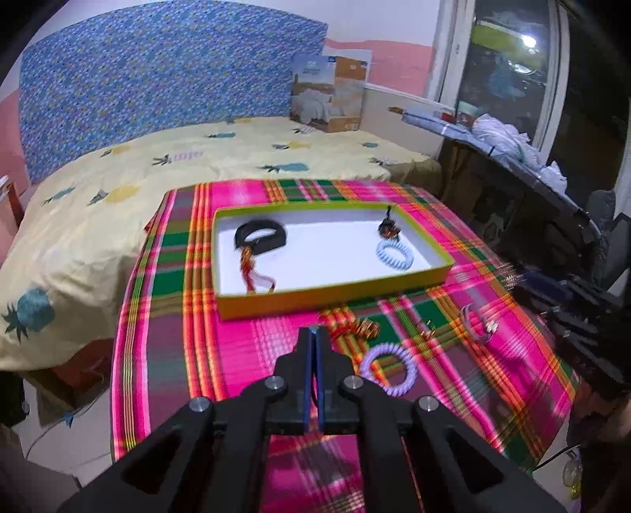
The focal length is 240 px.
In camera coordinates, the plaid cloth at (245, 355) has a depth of 0.186m.
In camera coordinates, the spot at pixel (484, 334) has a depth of 0.233m.
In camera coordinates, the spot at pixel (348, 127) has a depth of 1.380m.
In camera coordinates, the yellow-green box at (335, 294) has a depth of 0.226m.
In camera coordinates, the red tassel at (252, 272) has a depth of 0.255m.
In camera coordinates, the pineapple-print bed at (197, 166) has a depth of 0.661m.
